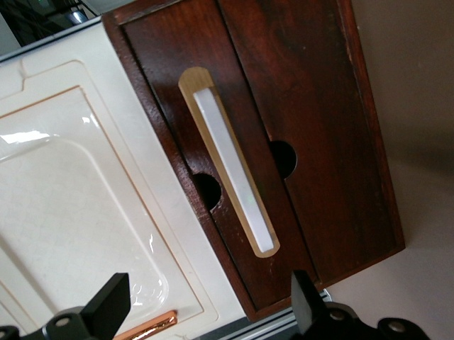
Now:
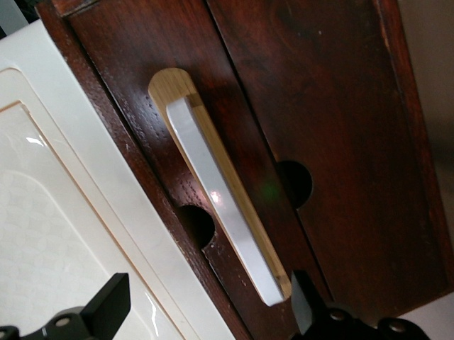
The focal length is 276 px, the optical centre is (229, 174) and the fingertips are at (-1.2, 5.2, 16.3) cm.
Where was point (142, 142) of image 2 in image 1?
[170, 121]
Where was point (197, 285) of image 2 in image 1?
[205, 240]
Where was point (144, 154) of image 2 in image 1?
[171, 131]
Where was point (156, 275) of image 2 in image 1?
[172, 231]
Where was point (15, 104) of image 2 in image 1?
[75, 87]
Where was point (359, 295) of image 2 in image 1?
[330, 251]
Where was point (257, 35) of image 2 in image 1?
[260, 47]
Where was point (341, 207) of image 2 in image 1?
[317, 178]
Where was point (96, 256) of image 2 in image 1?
[125, 213]
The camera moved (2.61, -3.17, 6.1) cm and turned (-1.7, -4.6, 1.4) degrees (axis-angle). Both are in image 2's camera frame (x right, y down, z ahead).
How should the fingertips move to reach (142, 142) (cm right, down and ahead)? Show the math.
In image 1: (170, 121)
Lens distortion: small
With the camera's turn undone = (170, 121) rotated by (1.7, 4.6, -1.4) degrees = (191, 114)
Disparity in x = 191 - 142 = 49 px
Pixels from centre = 191 - 229 = -38 px
Depth = (focal length * move right - pixels from centre * move ahead) / disparity = (276 * 2.61 - (-38) * 6.1) / 49 = (720.36 - (-231.8)) / 49 = 952.16 / 49 = 19.4 cm
Right of the camera = (x - centre x) * depth / focal length = (142 - 229) * 19.4 / 276 = -6.1 cm
Down from the camera = (y - centre y) * depth / focal length = (142 - 174) * 19.4 / 276 = -2.2 cm
Offset = (right, down, depth) - fingertips = (-6.1, -2.2, 19.4) - (-1.2, 5.2, 16.3) = (-4.9, -7.4, 3.1) cm
If I closed now, would that point be between the fingertips? no
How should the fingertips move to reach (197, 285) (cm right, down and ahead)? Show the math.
In image 1: (205, 240)
Lens distortion: small
With the camera's turn undone = (205, 240) rotated by (1.7, 4.6, -1.4) degrees = (229, 231)
Disparity in y = 231 - 285 = -54 px
Pixels from centre = 231 - 174 = 57 px
Depth = (focal length * move down - pixels from centre * move ahead) / disparity = (276 * (-3.17) - 57 * 6.1) / (-54) = (-874.92 - 347.7) / (-54) = -1222.62 / (-54) = 22.6 cm
Right of the camera = (x - centre x) * depth / focal length = (197 - 229) * 22.6 / 276 = -2.6 cm
Down from the camera = (y - centre y) * depth / focal length = (285 - 174) * 22.6 / 276 = 9.1 cm
Offset = (right, down, depth) - fingertips = (-2.6, 9.1, 22.6) - (-1.2, 5.2, 16.3) = (-1.4, 3.9, 6.3) cm
If I closed now, would that point be between the fingertips? no
